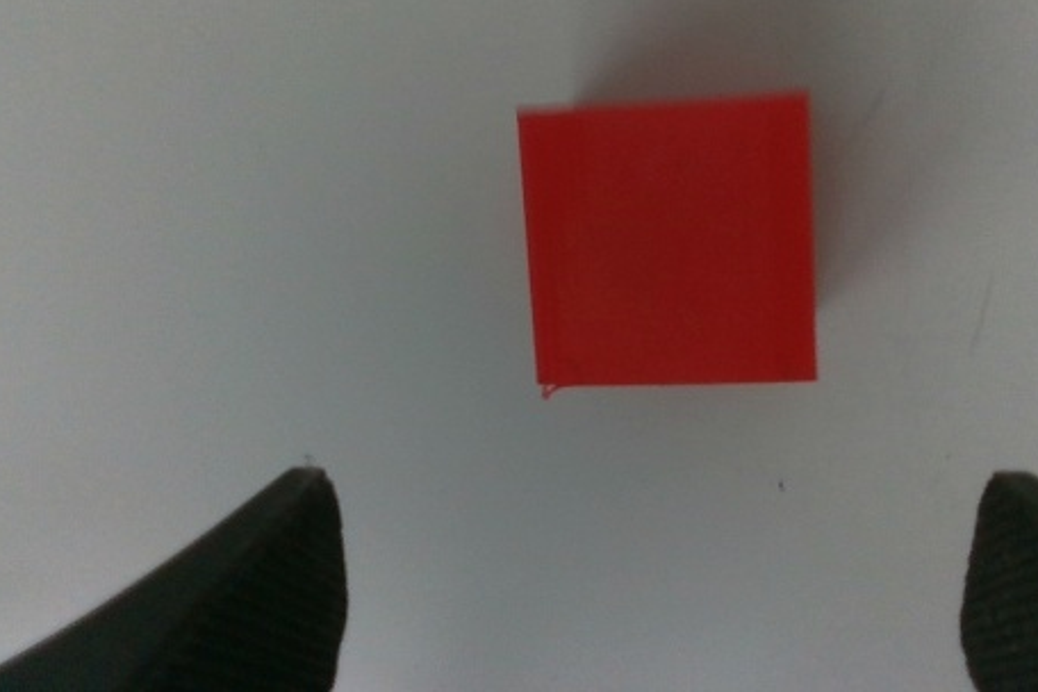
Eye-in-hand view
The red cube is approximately 49 mm in width.
